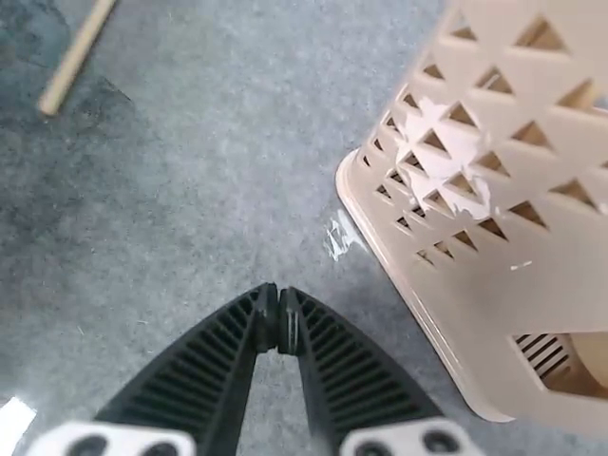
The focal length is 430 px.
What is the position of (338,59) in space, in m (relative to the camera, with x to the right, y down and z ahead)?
(0.014, -0.092, 0.235)

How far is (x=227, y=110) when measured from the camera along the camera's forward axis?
0.700ft

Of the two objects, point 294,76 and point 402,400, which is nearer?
point 402,400

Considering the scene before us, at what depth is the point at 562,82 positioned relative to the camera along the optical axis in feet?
0.276

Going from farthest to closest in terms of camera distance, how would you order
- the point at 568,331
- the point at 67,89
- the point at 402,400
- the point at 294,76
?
1. the point at 294,76
2. the point at 67,89
3. the point at 568,331
4. the point at 402,400

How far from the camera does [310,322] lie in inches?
4.63

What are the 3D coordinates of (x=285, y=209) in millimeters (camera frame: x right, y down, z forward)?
(-13, -9, 205)

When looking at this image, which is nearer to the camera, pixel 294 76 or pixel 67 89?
pixel 67 89

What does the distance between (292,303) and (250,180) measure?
0.097 m

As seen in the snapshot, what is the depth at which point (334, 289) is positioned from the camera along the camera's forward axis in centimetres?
19.8

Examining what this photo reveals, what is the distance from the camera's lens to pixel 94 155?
195 mm

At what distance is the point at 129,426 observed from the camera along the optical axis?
0.258ft

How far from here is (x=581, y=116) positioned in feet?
0.277

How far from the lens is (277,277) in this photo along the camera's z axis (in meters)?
0.195

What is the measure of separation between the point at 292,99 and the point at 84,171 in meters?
0.105

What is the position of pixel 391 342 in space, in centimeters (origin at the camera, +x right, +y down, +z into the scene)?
(3.6, 5.2, 19.7)

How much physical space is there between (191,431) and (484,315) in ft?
0.365

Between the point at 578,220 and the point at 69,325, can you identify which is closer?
the point at 578,220

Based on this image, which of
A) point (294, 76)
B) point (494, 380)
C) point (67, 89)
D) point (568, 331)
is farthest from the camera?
point (294, 76)

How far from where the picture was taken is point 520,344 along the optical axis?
145mm

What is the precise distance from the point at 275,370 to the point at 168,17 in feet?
0.602

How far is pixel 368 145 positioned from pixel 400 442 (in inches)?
4.74

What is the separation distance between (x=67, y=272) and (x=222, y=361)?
11.6cm
